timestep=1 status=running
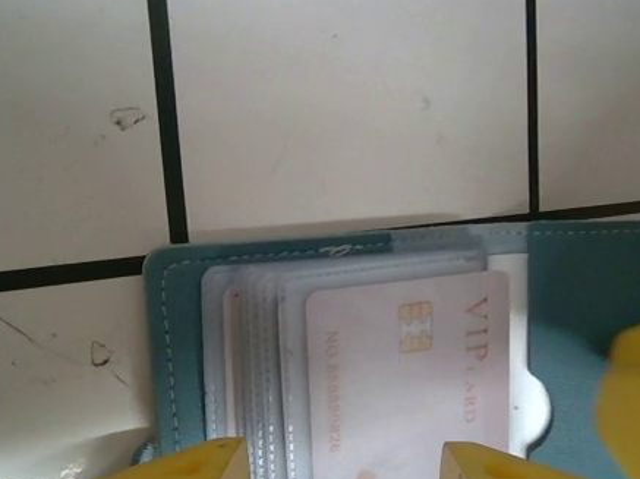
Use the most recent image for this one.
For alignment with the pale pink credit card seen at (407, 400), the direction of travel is right.
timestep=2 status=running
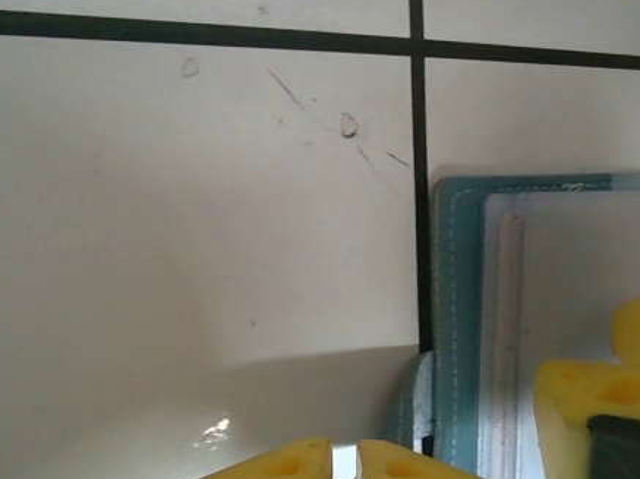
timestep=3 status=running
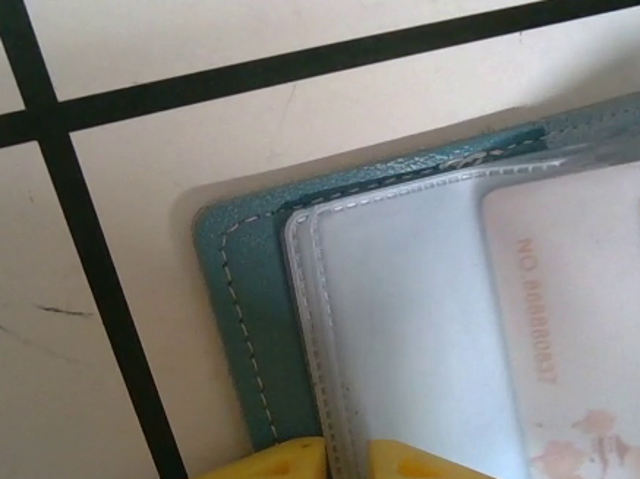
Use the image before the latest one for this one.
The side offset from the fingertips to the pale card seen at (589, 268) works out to 7 cm to the right.
